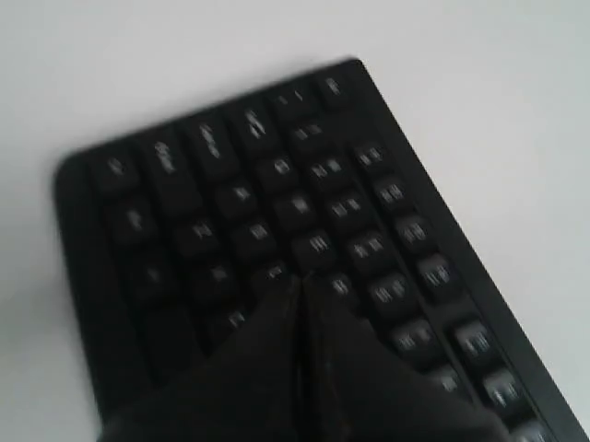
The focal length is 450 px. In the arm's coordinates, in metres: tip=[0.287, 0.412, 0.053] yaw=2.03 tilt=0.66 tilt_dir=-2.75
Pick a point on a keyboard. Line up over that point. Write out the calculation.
Keyboard: at (191, 214)
Where the gripper would land: (286, 335)
Offset right in the image ≈ -0.038 m
Offset up in the image ≈ 0.043 m
Image right, in the arm's axes = (cos(yaw), sin(yaw)) = (cos(2.03), sin(2.03)) = (-0.443, 0.896)
Image up, in the arm's axes = (-sin(yaw), cos(yaw)) = (-0.896, -0.443)
Move = offset right × image right + offset up × image up = -0.038 × (-0.443, 0.896) + 0.043 × (-0.896, -0.443) = (-0.022, -0.053) m
Target = tip + move = (0.287, 0.412) + (-0.022, -0.053) = (0.265, 0.359) m
Length of the move = √((-0.022)² + (-0.053)²) = 0.057 m
Lined up before moving (within 0.02 m)? 0.057 ≥ 0.02, so no
